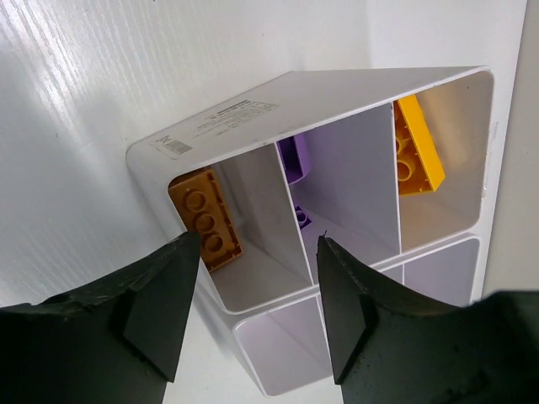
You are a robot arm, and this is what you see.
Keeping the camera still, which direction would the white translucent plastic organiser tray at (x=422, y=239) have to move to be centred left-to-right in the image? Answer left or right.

Left.

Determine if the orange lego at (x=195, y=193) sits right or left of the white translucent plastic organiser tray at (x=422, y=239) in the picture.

Left.

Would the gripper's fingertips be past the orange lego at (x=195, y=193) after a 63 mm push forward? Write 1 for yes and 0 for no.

1

